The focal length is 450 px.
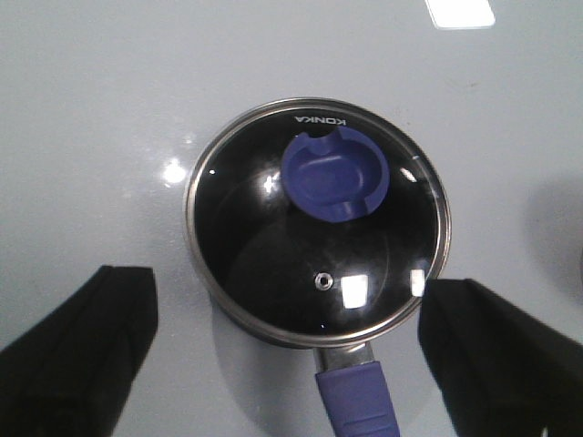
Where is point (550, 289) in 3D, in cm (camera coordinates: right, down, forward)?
(21.9, 7.8, 38.2)

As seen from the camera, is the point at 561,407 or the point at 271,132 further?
the point at 271,132

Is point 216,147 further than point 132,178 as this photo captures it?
No

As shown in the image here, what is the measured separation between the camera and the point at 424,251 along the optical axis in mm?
294

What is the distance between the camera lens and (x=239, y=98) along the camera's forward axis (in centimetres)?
43.4

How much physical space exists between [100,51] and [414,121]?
316mm

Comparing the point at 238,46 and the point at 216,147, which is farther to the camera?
the point at 238,46

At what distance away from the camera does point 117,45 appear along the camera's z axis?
1.463ft

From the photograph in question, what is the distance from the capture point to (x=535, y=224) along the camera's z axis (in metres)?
0.409

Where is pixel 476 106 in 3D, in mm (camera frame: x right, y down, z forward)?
(190, -94, 462)

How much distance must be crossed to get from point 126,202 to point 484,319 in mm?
337

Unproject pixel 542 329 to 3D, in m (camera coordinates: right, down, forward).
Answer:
(0.046, 0.024, 0.082)

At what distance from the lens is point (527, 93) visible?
0.478m

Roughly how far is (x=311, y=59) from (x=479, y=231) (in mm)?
237

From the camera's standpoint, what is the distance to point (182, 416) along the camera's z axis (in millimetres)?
314

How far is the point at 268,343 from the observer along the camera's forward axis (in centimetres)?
34.1

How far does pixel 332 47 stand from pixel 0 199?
0.342 meters

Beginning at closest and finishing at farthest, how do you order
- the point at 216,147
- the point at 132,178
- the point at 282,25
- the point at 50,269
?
1. the point at 216,147
2. the point at 50,269
3. the point at 132,178
4. the point at 282,25

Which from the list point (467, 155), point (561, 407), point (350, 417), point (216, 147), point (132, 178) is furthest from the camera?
point (467, 155)

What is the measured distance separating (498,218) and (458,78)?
16.0 cm

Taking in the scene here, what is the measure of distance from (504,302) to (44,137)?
1.329ft

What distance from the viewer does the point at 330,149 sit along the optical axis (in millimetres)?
267

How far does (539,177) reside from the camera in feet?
1.420
